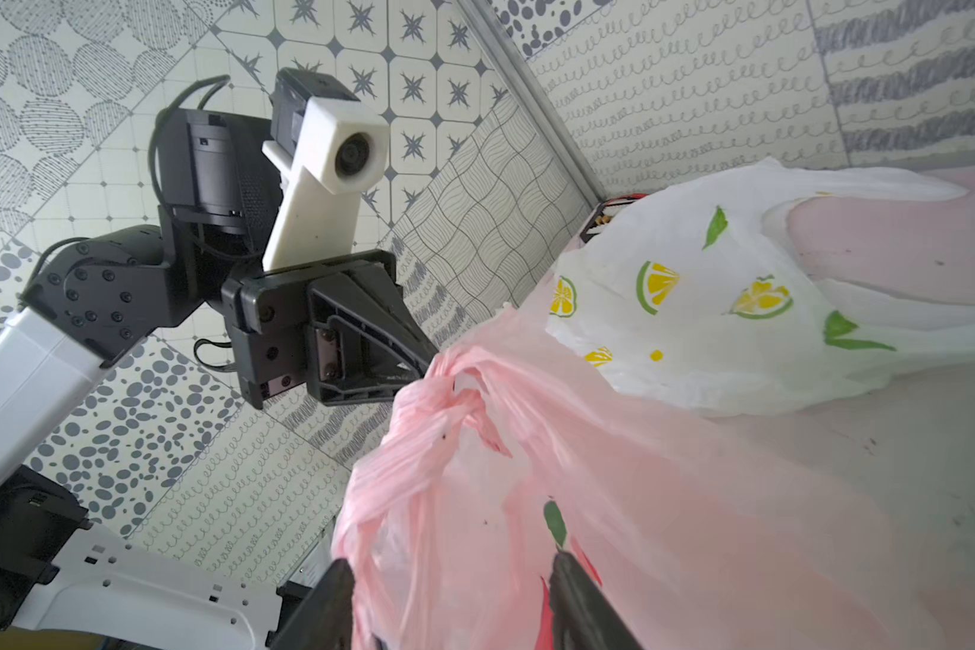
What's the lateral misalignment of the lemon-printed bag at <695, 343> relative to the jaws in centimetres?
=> Right: 22.2 cm.
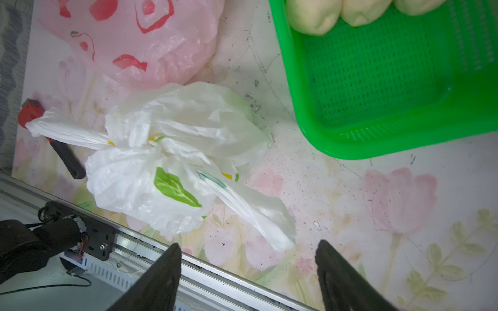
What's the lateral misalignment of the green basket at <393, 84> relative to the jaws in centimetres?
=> Right: 22.5 cm.
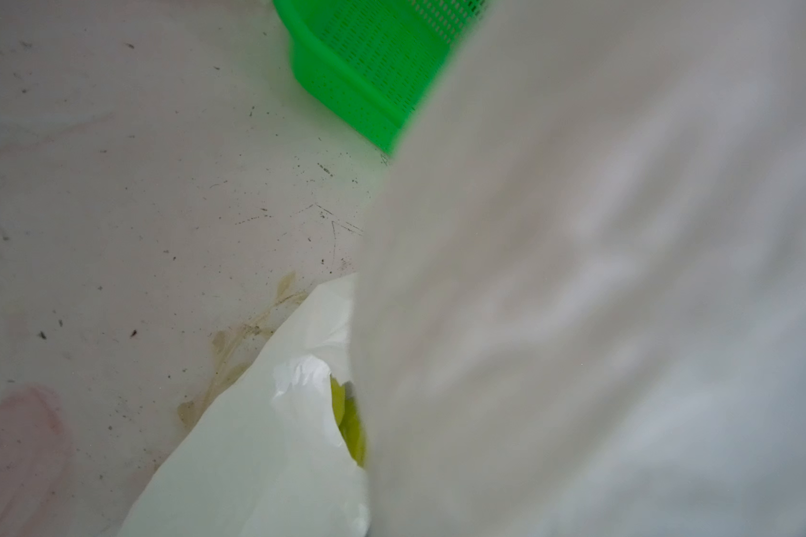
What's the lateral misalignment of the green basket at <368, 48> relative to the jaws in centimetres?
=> Left: 5.7 cm.
